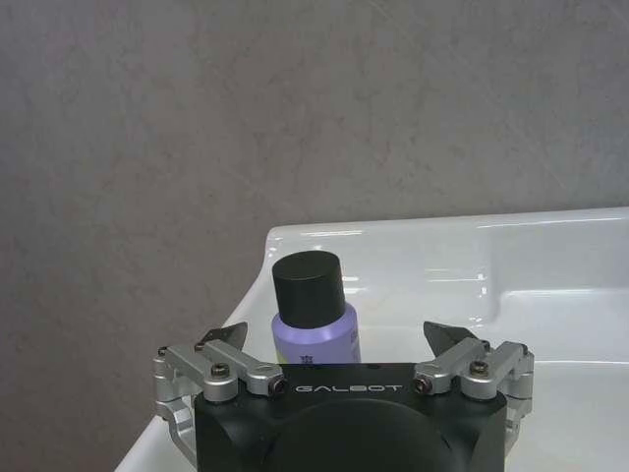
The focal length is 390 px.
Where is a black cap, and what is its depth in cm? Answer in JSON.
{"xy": [307, 277], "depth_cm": 18.9}
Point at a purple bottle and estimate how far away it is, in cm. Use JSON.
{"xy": [315, 324], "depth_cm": 19.5}
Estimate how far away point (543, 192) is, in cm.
35.2
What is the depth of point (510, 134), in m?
0.340
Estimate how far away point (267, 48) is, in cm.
35.3
